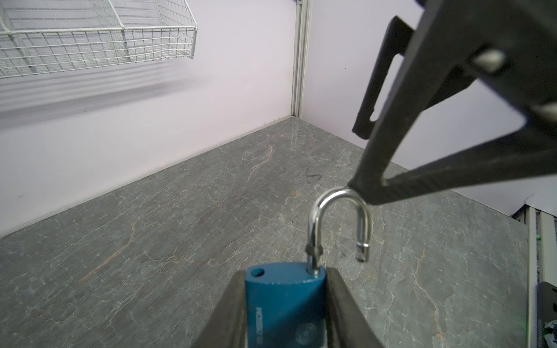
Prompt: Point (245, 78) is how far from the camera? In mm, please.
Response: about 634 mm

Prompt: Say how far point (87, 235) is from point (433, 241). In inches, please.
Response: about 26.5 in

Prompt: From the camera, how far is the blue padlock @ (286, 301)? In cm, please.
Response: about 8.4 cm

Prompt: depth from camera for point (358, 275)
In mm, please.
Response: about 332 mm

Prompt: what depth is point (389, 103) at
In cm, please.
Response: about 6.9 cm

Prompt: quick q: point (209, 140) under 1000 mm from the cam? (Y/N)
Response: Y

